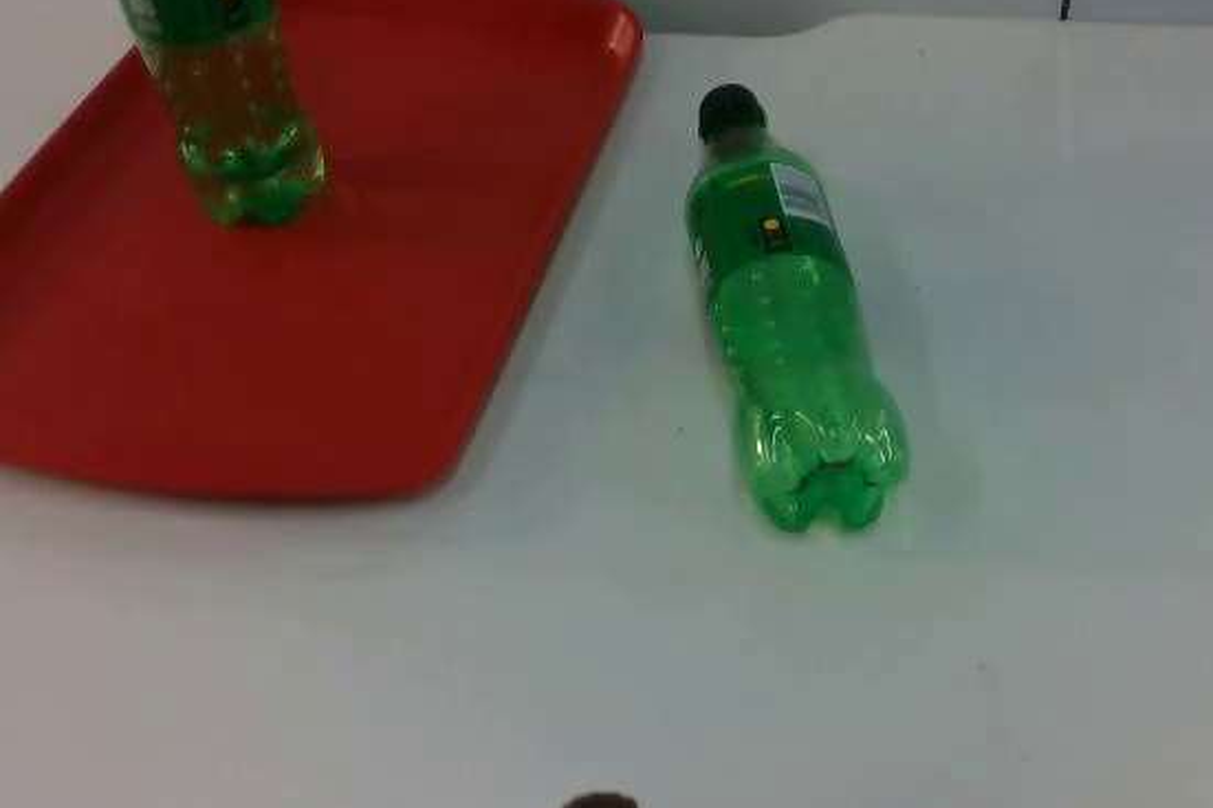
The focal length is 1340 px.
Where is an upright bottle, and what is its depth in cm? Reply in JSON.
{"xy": [223, 84], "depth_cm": 56.0}
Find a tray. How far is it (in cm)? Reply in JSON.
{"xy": [397, 282], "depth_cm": 58.8}
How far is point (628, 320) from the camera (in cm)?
57.3
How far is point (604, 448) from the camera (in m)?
0.526
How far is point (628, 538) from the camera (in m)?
0.497
